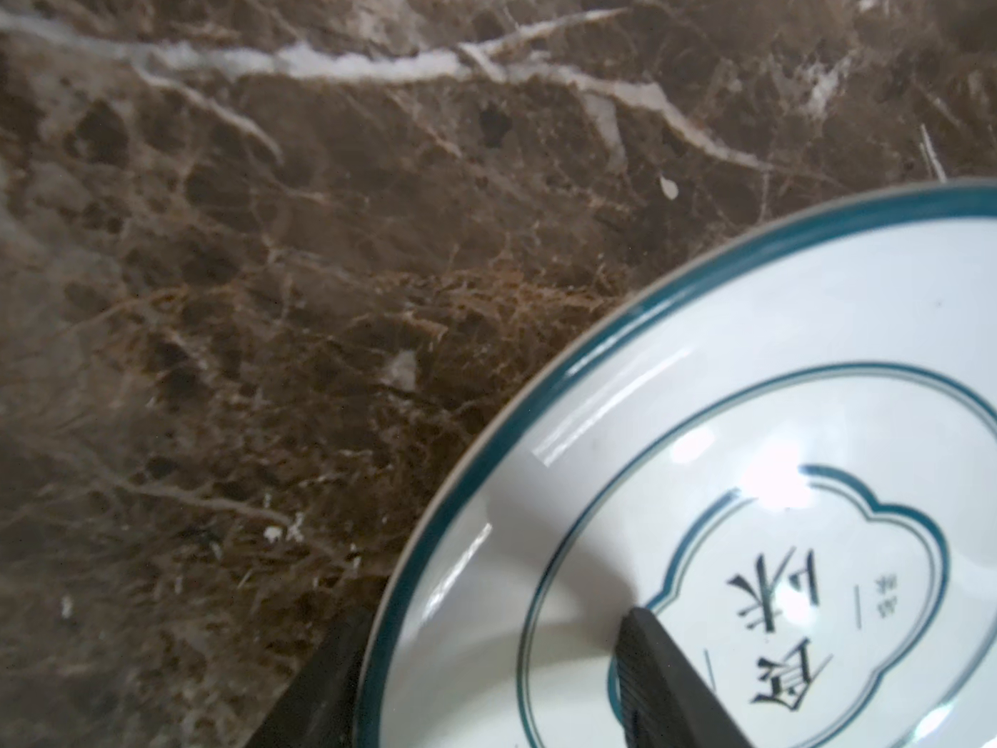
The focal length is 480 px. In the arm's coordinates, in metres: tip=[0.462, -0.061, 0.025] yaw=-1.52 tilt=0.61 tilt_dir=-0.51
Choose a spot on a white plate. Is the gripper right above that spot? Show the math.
White plate: at (855, 451)
Where the gripper would land: (491, 642)
Error right in the picture ≈ 0.063 m
Error up in the picture ≈ 0.035 m
Picture right, in the arm's axes = (cos(yaw), sin(yaw)) = (cos(-1.52), sin(-1.52)) = (0.051, -0.999)
Picture up, in the arm's axes = (-sin(yaw), cos(yaw)) = (0.999, 0.051)
Move = error right × picture right + error up × picture up = 0.063 × (0.051, -0.999) + 0.035 × (0.999, 0.051) = (0.038, -0.061) m
Target = tip + move = (0.462, -0.061) + (0.038, -0.061) = (0.500, -0.122) m
Distance to move = √(0.038² + (-0.061)²) = 0.072 m
Lined up (within 0.02 m)? 0.072 ≥ 0.02, so no
